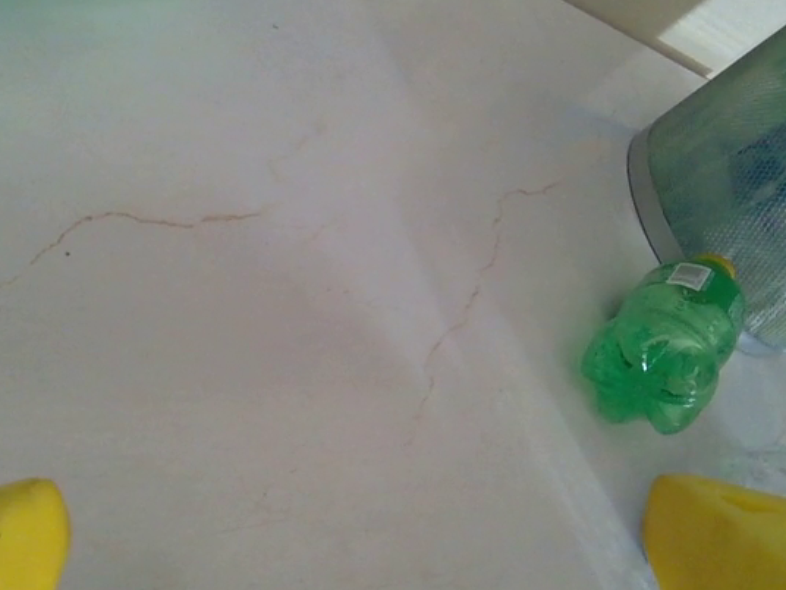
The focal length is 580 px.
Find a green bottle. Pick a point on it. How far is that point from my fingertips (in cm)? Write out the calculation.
Where the fingertips would meet: pixel (353, 507), depth ≈ 9.4 cm
Green bottle: pixel (659, 345), depth ≈ 28.1 cm
Ahead = object depth - fingertip depth = 28.1 - 9.4 = 18.7 cm
Right of the fingertips ≈ 15.3 cm
Down from the fingertips ≈ -0.9 cm
Total distance = √(ahead² + right² + down²) = √(18.7² + 15.3² + (-0.9)²) = 24.2 cm
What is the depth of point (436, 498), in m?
0.238
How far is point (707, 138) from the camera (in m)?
0.395
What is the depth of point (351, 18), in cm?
33.5
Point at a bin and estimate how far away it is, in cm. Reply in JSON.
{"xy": [739, 191], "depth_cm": 37.7}
